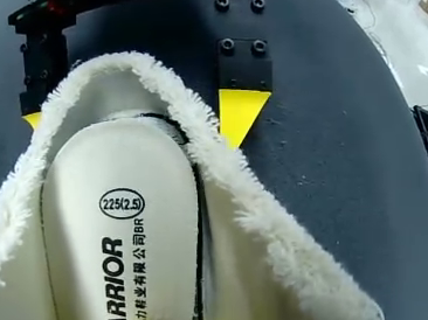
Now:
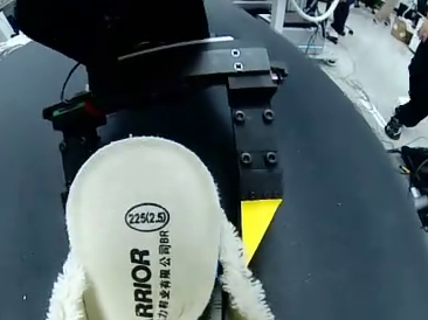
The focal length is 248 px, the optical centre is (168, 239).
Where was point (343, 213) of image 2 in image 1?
[345, 126]
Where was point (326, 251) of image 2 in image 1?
[324, 162]
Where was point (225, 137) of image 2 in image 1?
[207, 33]
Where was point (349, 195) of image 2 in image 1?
[353, 110]
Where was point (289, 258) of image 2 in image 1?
[278, 162]
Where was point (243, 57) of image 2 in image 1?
out of view
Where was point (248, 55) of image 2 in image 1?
out of view
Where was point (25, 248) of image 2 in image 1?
out of view
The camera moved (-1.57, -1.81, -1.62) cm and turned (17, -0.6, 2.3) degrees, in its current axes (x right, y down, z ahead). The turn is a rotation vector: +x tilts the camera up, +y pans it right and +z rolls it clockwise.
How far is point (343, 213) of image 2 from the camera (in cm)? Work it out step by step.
Same point in image 1: (345, 126)
Lens distortion: too large to triangulate
Depth ≈ 13.3 cm
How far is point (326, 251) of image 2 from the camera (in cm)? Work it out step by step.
Same point in image 1: (324, 162)
Lens distortion: too large to triangulate
Depth ≈ 12.8 cm
